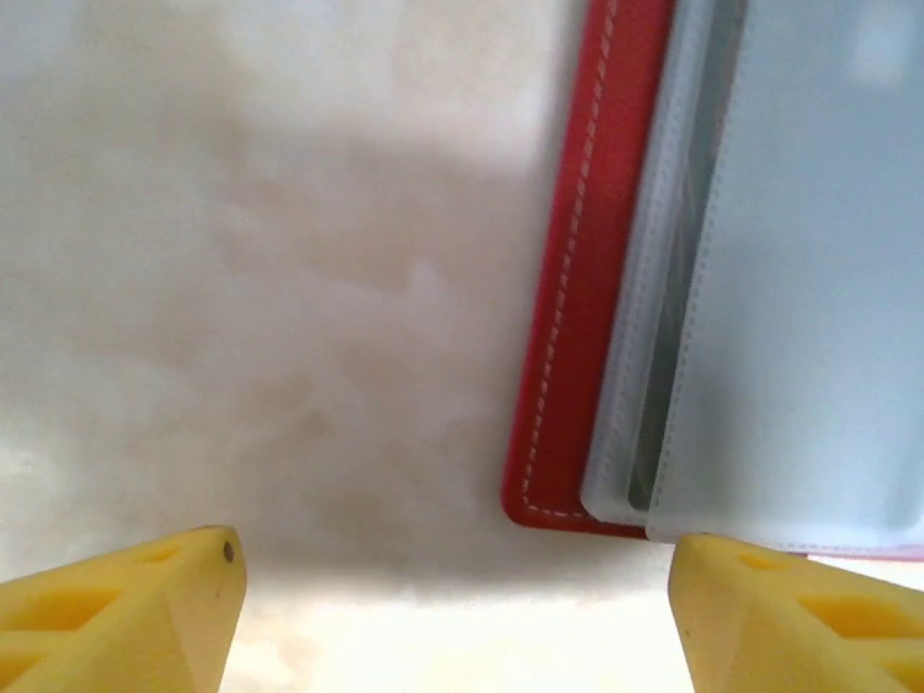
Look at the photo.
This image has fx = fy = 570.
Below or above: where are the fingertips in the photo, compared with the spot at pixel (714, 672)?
Above.
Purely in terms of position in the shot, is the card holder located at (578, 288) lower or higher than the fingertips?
Higher.
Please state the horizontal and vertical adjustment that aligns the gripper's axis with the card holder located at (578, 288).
Right by 2.0 centimeters; up by 4.0 centimeters.
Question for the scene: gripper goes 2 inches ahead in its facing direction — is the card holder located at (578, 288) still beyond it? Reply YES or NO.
NO.
